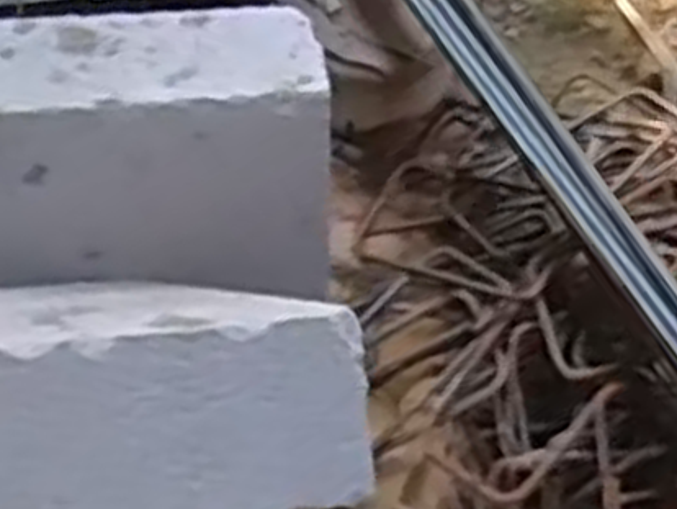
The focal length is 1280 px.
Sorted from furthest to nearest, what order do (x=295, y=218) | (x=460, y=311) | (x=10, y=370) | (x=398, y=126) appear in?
(x=398, y=126) > (x=460, y=311) > (x=295, y=218) > (x=10, y=370)

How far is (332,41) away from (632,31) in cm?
22.4

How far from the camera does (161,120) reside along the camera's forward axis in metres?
0.579

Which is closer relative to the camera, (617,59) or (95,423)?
(95,423)

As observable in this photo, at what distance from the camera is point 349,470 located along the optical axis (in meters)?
0.494

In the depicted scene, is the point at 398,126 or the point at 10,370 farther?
the point at 398,126

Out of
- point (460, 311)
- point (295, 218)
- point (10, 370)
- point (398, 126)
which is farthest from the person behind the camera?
point (398, 126)

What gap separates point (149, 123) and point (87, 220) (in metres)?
0.068

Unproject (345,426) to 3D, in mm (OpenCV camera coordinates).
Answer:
(3, 65, 495)

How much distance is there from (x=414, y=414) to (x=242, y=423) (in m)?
0.232

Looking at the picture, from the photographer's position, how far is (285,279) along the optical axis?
2.088ft

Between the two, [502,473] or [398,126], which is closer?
[502,473]

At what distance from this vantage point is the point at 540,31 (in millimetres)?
868

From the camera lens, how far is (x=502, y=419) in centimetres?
66.5

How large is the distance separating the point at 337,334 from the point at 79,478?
0.377 feet

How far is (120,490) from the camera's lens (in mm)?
437

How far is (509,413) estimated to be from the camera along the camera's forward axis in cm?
66.7

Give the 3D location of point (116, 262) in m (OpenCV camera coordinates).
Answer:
(-0.110, 0.004, 0.641)

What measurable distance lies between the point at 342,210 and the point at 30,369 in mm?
396

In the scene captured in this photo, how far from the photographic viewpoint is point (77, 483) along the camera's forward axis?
0.430 m

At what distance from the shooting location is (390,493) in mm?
676

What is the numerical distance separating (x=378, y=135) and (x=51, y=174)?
0.271 metres

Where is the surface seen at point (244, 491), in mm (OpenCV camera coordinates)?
(-34, 85, 468)
